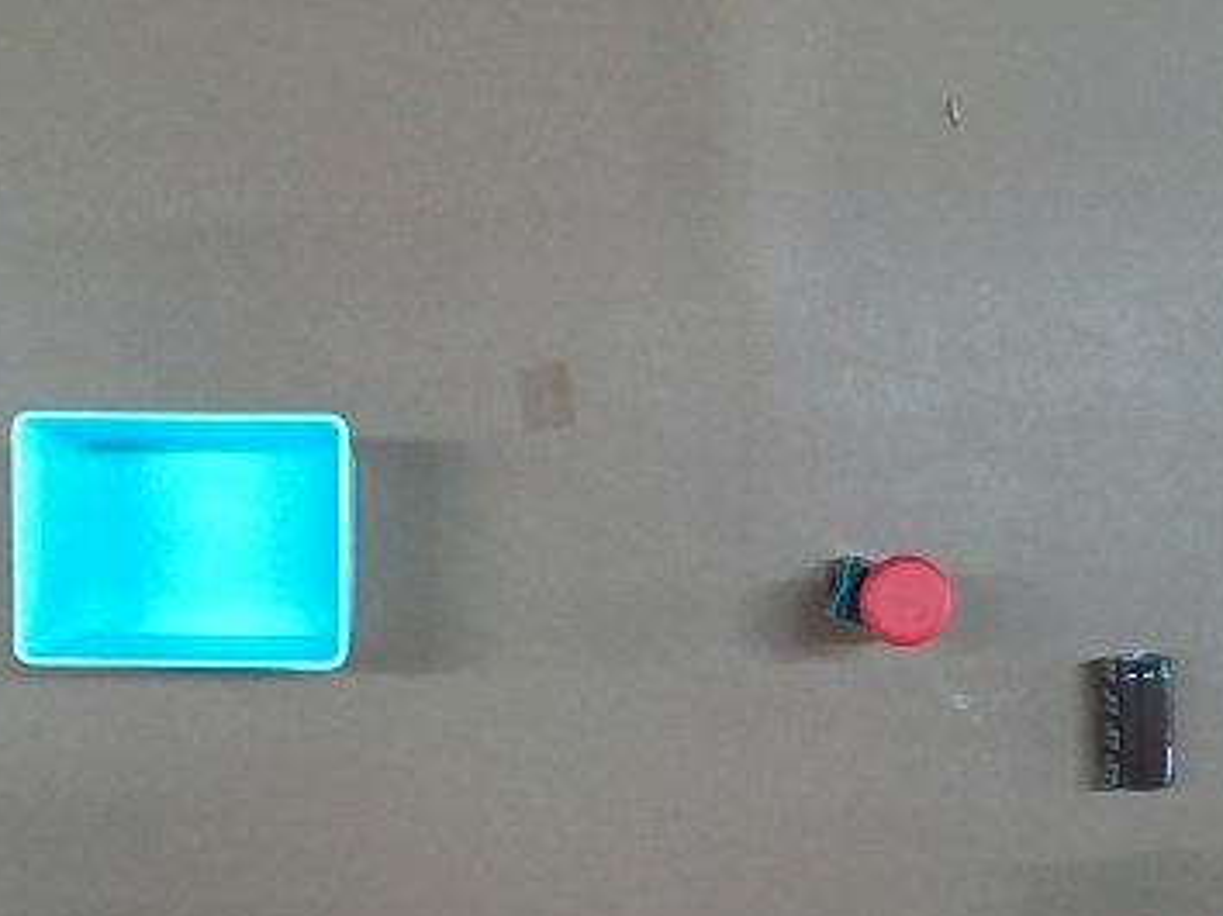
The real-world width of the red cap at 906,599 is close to 39 millimetres.
